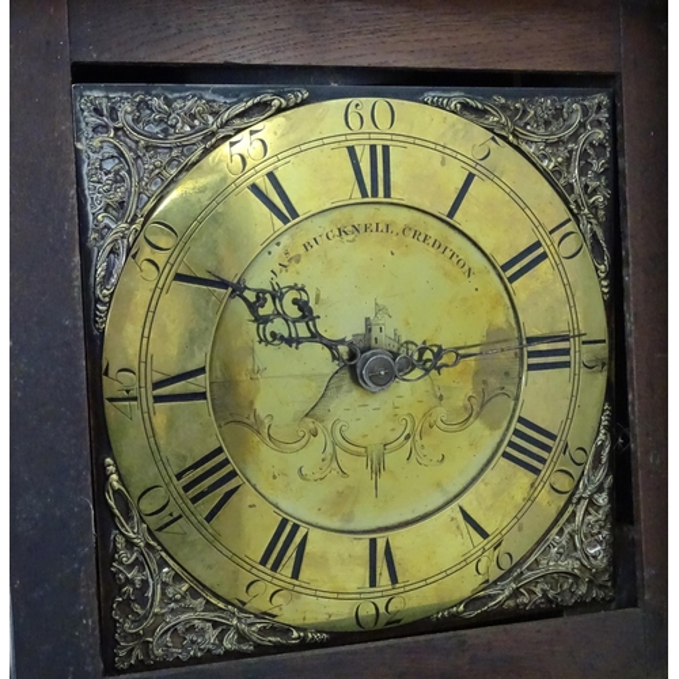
Guess how far the ornate corner spandrel at [150, 160] is from the lens.
=> approximately 77.1 centimetres
What's the camera's distance to the minute hand at [459, 353]?
=> approximately 81.6 centimetres
Give me the depth of the engraved dial center at [367, 401].
=> approximately 80.5 centimetres
Please verify whether the lens is less than 200 centimetres from the spot at pixel [8, 345].
=> yes
For this image, determine the depth of the spot at pixel [478, 523].
=> approximately 82.0 centimetres
How far is the spot at pixel [208, 83] from me, looking through this camera?
=> approximately 78.5 centimetres
